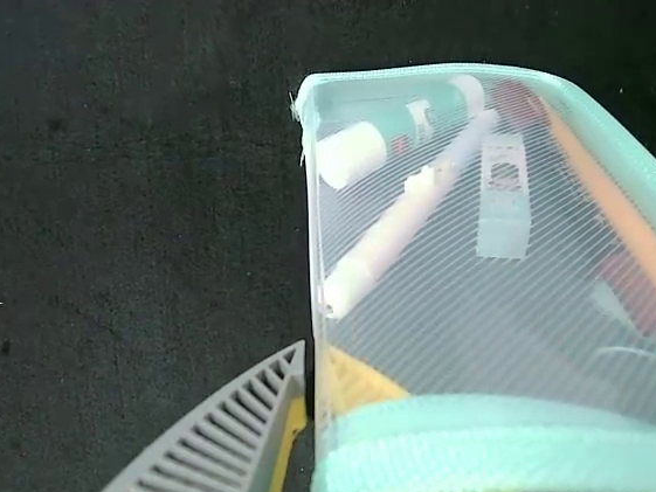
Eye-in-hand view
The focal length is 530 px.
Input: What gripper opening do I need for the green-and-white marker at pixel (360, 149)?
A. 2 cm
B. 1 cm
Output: A.
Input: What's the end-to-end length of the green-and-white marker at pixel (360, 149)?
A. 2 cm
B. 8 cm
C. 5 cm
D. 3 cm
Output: B.
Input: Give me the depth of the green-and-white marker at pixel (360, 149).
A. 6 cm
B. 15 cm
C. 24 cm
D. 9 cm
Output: C.
